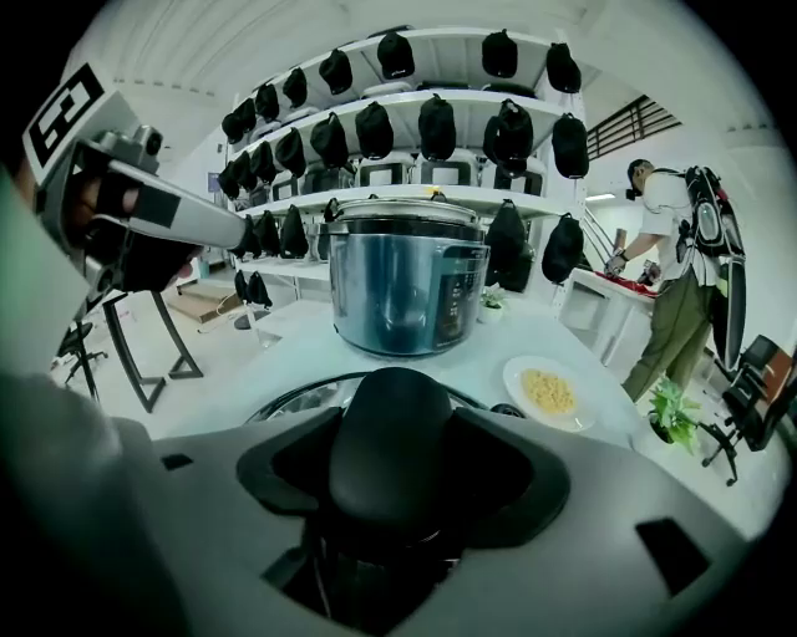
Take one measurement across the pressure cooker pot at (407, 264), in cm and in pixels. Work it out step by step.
Real span ≈ 18.7 cm
Edges: (406, 200), (406, 355)
Apparent span = 355 - 200 = 155 px
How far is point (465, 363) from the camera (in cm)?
28.3
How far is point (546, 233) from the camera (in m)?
0.845
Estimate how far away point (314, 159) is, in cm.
101.4
